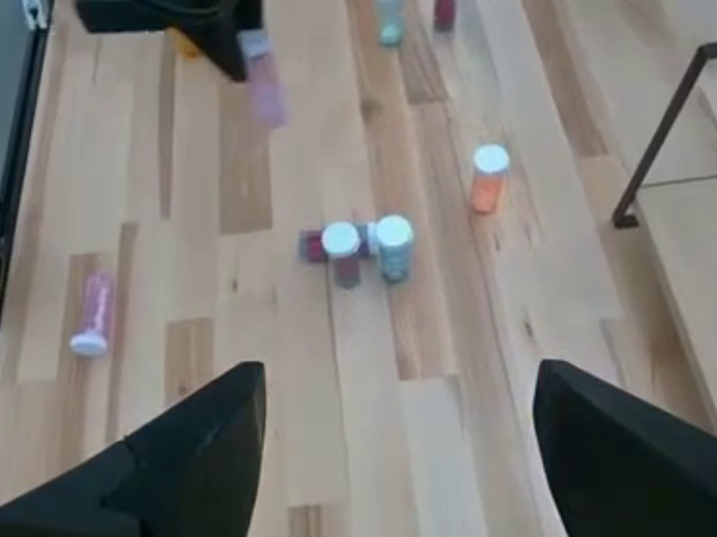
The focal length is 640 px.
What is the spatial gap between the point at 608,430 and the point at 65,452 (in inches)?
18.41

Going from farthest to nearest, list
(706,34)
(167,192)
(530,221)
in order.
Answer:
(706,34)
(167,192)
(530,221)

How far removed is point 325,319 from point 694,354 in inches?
10.23

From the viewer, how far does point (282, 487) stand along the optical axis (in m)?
0.438

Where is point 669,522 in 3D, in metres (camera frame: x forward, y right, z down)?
(0.069, 0.034, 0.028)

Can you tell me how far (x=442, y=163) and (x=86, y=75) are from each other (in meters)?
0.376

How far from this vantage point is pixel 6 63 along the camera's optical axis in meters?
1.836

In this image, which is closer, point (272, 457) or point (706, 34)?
point (272, 457)

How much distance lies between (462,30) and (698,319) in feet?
1.188

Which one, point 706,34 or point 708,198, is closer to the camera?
point 708,198

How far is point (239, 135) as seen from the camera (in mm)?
590

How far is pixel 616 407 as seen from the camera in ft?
0.278

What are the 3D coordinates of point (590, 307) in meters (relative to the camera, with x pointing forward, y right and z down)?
(0.487, 0.177, 0.030)

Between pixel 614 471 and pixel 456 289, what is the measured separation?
0.424 meters

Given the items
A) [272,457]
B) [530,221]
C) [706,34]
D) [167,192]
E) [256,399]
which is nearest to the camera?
[256,399]

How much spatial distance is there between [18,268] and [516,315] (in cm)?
41.9

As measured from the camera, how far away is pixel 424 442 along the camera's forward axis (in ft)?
1.466

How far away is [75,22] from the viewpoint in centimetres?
68.1

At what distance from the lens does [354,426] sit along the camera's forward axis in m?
0.455

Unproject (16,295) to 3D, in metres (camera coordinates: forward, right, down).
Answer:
(0.523, -0.289, 0.023)

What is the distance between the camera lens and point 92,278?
0.518 m

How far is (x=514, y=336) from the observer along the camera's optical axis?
18.90 inches

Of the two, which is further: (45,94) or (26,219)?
(45,94)
